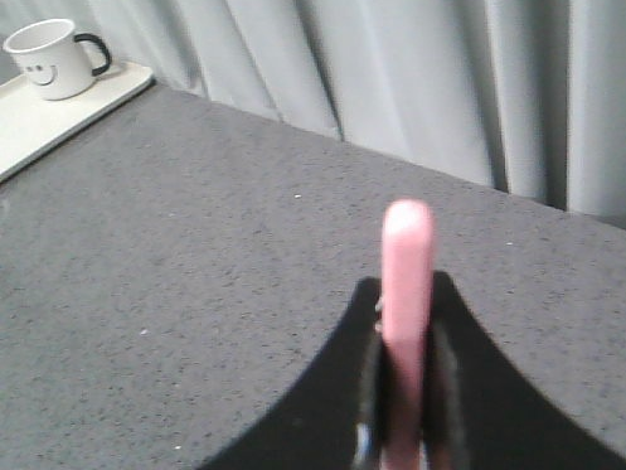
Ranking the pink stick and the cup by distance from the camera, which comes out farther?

the cup

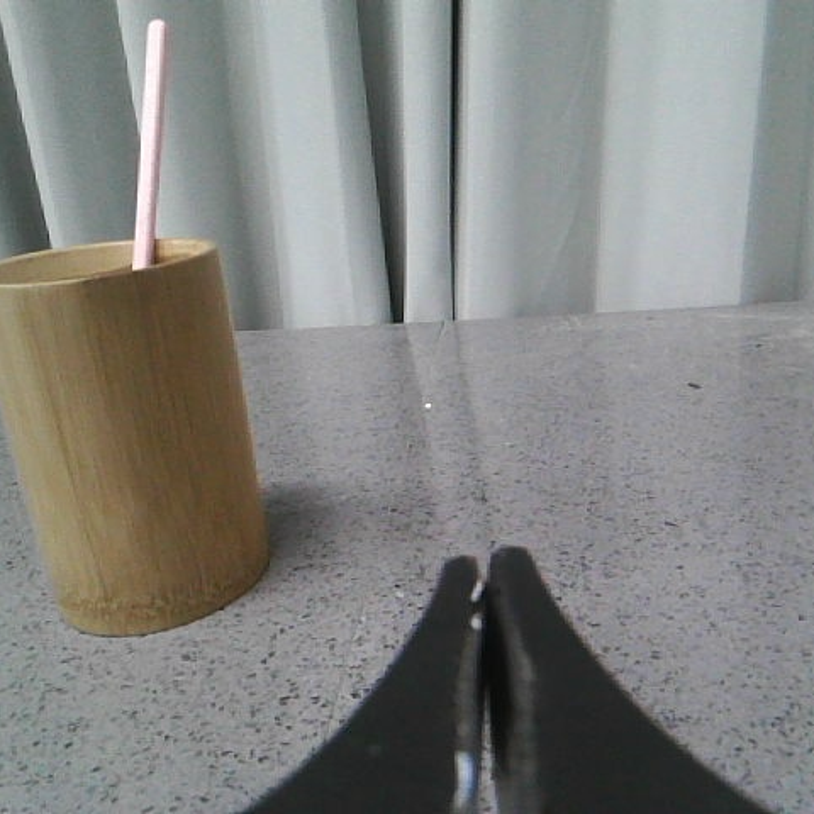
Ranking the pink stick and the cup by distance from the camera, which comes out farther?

the pink stick

